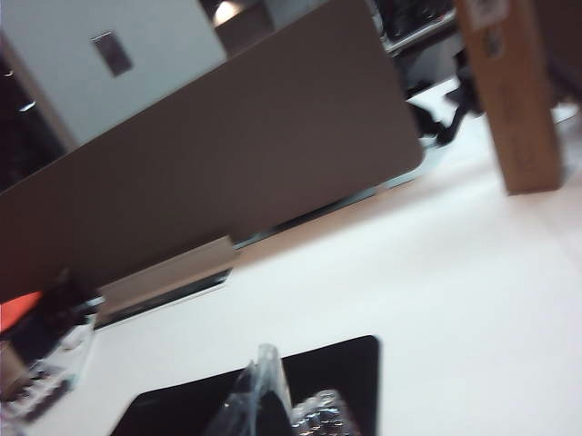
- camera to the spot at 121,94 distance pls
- approximately 219.7 centimetres
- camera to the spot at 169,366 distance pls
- approximately 61.0 centimetres
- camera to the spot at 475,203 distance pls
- approximately 59.1 centimetres
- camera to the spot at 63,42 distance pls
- approximately 204.1 centimetres
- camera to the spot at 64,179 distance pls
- approximately 89.6 centimetres
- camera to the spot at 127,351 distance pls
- approximately 72.4 centimetres
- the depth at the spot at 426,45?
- approximately 320.9 centimetres
